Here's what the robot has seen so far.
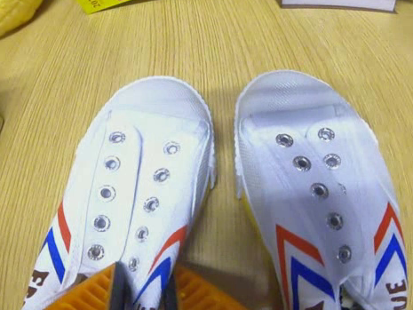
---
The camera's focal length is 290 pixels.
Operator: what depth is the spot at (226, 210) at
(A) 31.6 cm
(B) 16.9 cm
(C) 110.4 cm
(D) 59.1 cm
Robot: B
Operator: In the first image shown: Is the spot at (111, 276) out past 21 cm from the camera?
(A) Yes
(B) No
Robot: B
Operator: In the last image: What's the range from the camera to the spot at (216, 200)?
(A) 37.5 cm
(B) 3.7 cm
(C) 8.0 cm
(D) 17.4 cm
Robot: D
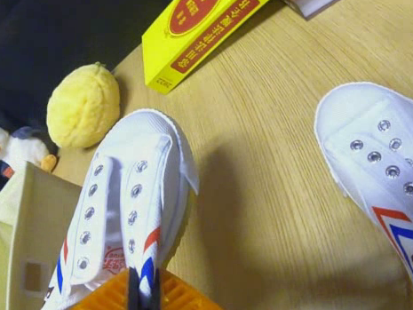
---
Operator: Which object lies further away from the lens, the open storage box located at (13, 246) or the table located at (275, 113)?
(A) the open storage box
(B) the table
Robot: B
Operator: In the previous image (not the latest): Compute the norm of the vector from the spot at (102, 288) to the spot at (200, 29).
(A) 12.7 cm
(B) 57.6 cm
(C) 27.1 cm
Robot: C
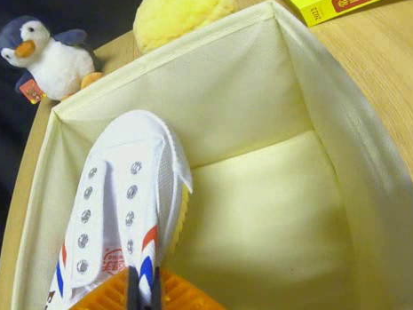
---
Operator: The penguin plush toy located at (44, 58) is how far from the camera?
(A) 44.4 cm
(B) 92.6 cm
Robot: A
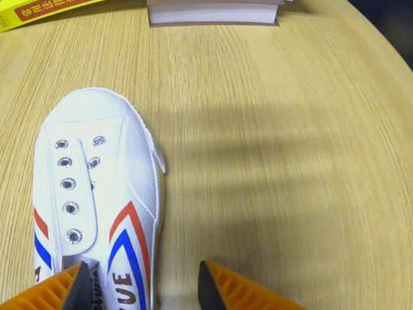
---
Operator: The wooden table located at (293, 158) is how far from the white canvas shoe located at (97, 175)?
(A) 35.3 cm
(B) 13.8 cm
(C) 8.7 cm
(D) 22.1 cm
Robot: B
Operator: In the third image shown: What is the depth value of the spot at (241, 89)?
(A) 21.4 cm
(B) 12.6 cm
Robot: A
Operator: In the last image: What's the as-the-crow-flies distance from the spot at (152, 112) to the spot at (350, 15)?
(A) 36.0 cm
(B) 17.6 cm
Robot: A
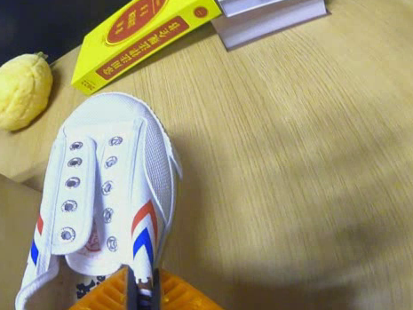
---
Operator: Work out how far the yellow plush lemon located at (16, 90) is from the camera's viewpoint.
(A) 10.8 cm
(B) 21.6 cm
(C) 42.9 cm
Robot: C
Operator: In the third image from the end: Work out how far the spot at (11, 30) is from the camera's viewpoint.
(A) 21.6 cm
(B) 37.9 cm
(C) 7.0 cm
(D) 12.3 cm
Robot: B
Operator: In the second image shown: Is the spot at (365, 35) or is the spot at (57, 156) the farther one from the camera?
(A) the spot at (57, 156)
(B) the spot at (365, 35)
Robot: A
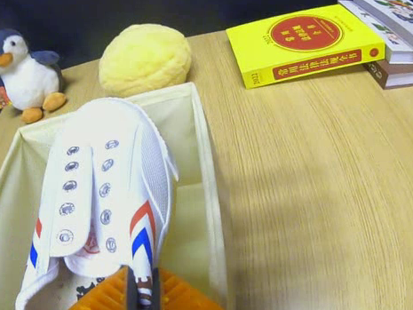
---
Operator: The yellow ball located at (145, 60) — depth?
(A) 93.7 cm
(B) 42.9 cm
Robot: B
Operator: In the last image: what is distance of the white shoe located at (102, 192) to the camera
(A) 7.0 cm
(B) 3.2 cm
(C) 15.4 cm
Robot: C
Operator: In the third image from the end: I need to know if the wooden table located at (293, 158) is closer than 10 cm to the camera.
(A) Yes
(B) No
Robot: B
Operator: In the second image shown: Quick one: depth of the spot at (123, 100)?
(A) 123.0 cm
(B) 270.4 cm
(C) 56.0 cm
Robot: C
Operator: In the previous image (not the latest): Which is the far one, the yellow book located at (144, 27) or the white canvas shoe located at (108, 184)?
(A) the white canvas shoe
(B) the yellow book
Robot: B
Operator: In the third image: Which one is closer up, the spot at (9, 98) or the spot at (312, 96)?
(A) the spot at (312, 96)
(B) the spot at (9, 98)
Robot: A
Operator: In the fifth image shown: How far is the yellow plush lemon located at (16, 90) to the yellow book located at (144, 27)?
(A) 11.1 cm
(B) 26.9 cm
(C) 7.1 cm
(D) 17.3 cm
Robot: B
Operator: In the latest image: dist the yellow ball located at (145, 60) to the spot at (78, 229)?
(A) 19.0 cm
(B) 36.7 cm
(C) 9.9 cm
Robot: B
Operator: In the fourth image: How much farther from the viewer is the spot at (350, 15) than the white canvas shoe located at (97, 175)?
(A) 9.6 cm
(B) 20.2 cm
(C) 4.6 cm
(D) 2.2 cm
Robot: B
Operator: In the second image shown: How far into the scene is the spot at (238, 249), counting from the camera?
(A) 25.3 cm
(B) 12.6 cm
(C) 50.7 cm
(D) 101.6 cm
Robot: A
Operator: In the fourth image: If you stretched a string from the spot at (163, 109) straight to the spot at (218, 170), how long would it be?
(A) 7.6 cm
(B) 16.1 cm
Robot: A
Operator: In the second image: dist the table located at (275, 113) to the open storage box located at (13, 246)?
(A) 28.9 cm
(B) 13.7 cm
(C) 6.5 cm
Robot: A
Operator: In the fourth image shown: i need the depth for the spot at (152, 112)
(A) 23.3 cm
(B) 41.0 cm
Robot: A
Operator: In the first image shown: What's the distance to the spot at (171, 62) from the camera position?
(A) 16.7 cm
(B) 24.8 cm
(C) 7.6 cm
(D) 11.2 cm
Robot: B
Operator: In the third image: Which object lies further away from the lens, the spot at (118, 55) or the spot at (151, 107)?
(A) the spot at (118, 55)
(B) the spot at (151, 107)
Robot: A
